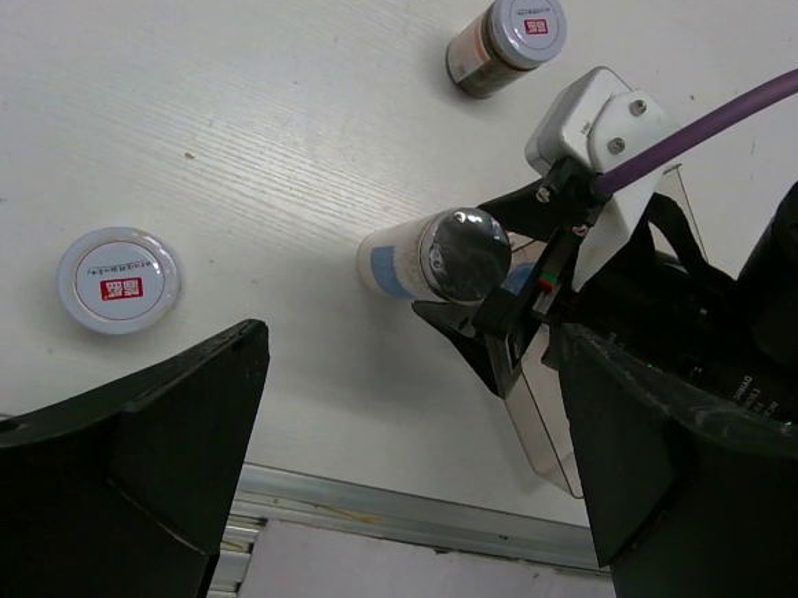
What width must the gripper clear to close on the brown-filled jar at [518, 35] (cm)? I'd estimate 5.8cm.
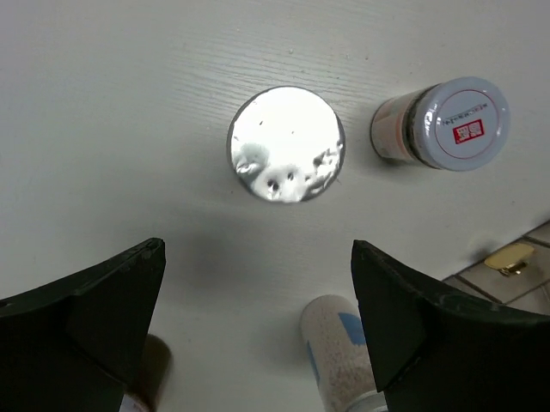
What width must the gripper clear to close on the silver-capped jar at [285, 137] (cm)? I'd estimate 5.8cm.
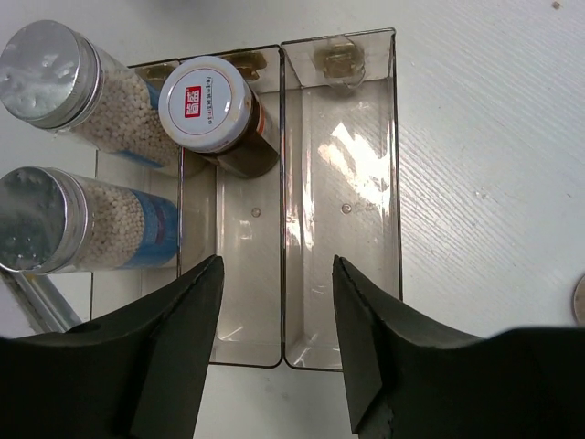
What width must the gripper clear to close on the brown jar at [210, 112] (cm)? I'd estimate 5.7cm.
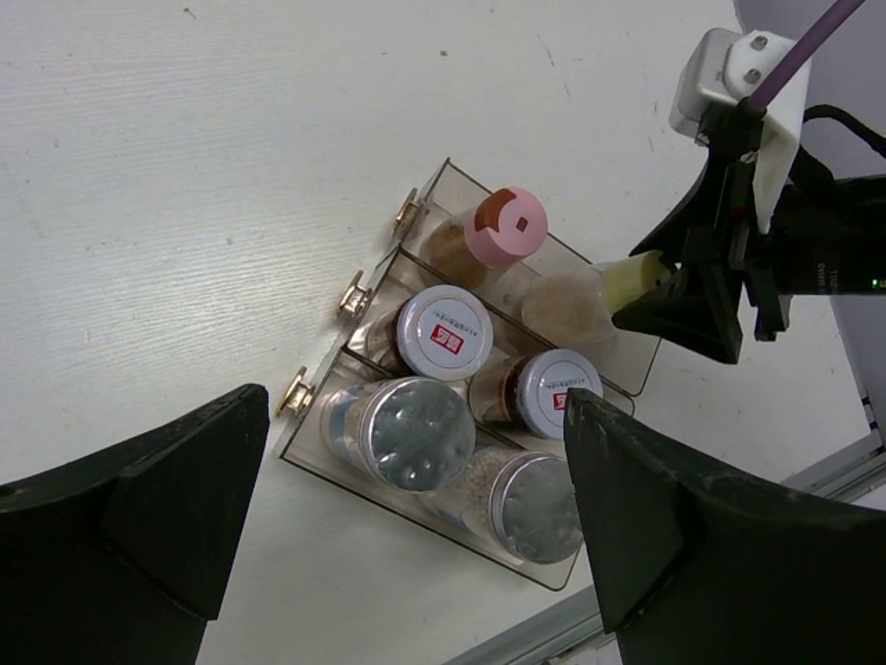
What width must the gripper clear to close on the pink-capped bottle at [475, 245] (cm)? I'd estimate 4.7cm.
